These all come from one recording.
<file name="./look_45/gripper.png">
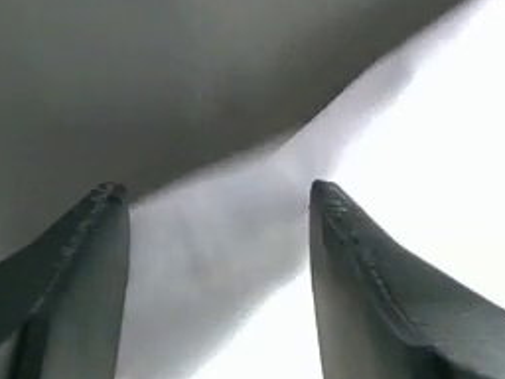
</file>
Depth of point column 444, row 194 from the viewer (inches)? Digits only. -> 7.7
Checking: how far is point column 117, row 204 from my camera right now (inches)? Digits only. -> 5.4
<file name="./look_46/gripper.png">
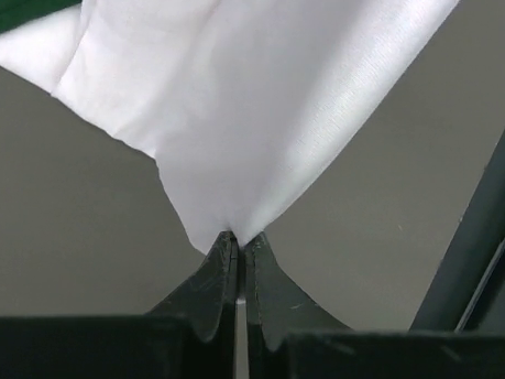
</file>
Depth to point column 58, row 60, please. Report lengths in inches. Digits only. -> 9.7
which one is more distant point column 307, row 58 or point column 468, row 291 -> point column 468, row 291
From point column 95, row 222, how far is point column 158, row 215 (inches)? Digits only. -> 1.7
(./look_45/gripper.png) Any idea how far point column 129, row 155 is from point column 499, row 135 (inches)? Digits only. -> 3.8
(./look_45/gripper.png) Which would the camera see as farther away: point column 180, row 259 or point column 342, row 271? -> point column 180, row 259
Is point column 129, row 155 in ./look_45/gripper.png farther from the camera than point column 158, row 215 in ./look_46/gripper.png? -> no
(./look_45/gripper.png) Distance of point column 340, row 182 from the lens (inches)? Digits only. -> 7.2
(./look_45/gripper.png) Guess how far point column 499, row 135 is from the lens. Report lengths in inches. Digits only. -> 7.8
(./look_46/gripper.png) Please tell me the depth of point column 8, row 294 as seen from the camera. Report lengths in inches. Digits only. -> 11.8
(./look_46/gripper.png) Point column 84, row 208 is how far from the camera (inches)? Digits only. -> 10.9
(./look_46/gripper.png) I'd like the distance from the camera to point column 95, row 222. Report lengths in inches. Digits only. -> 11.0
